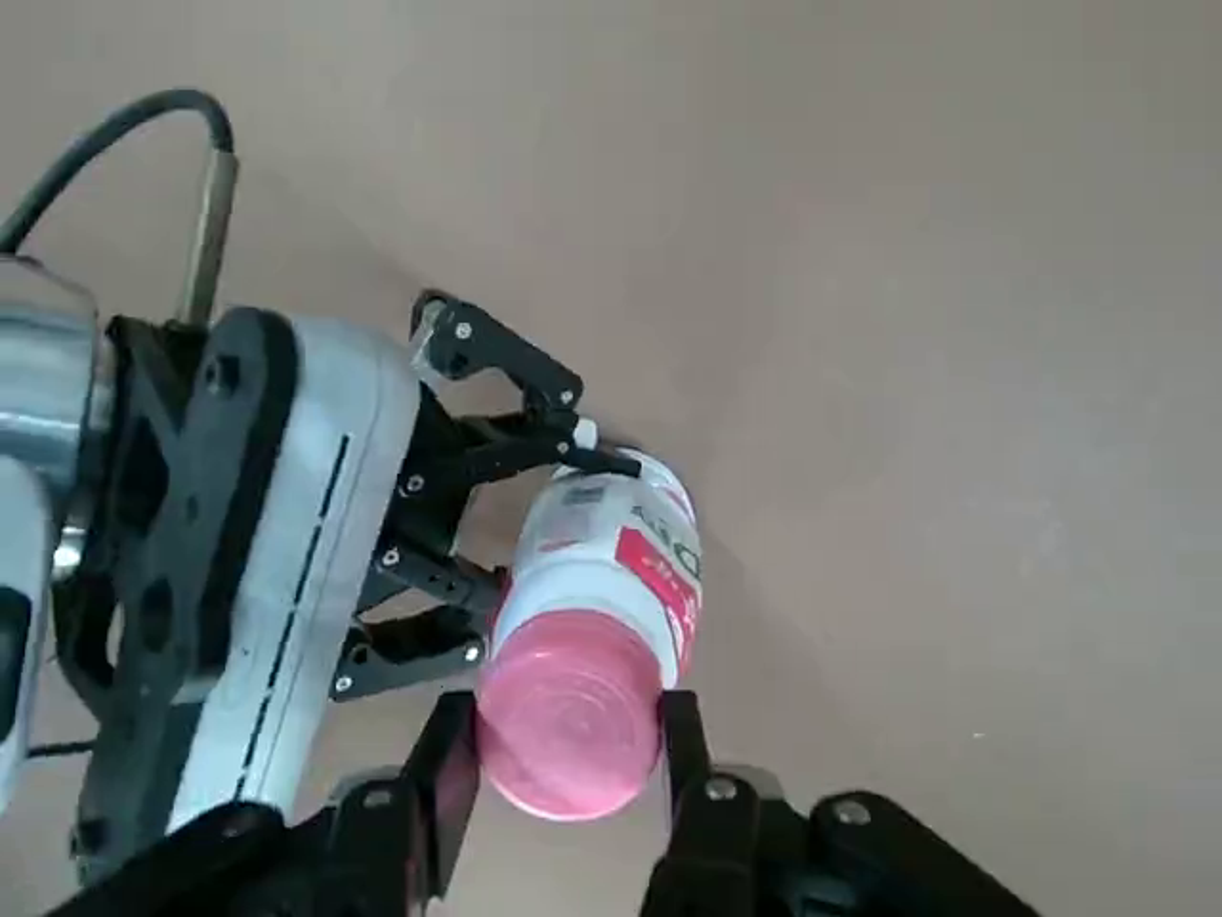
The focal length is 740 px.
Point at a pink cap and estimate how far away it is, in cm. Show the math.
Location: (569, 688)
Opposite edges: (569, 610), (569, 820)
Apparent size = 820 − 610 = 210 px
True size ≈ 4.0 cm
Distance = focal length × true size / apparent size = 740 × 4.0 / 210 = 14.1 cm
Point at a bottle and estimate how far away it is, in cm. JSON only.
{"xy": [600, 612], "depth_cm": 15.7}
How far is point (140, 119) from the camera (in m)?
0.325
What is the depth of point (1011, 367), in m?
0.318
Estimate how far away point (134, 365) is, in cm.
14.3
